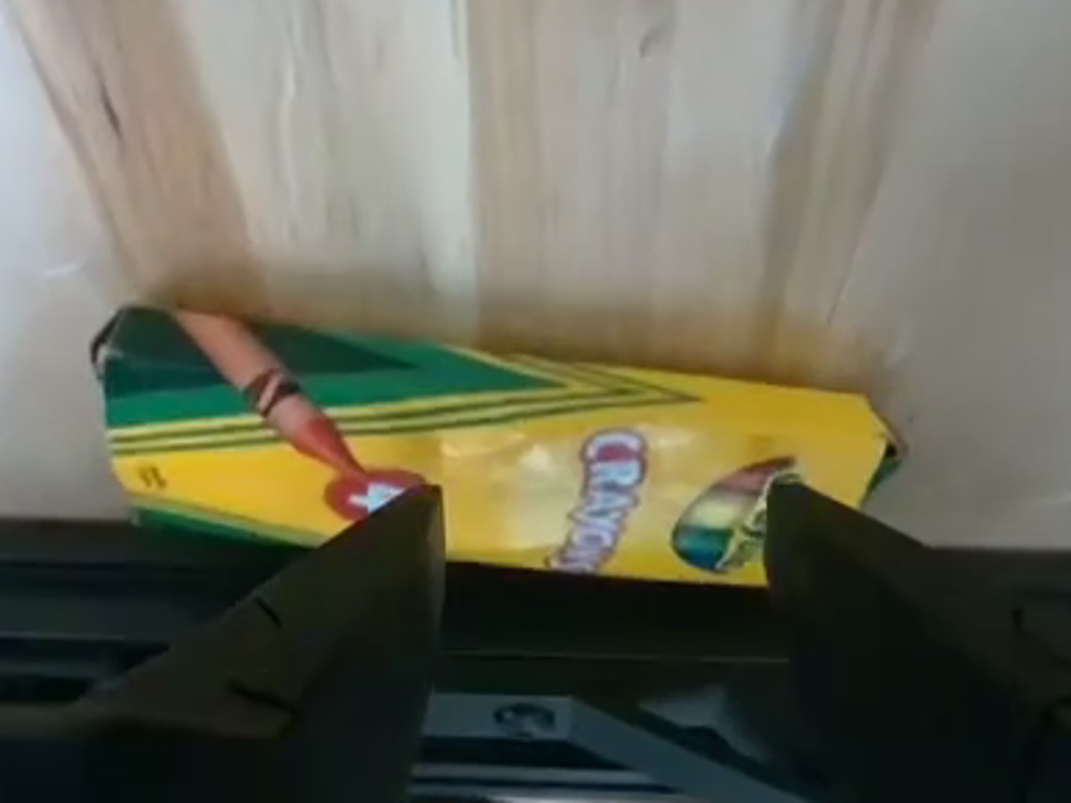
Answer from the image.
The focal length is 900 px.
- Estimate the physical length of the crayon box located at (499, 452) from the picture.
- roughly 9.8 cm
- The crayon box located at (499, 452) is how far from the camera?
- roughly 11.3 cm
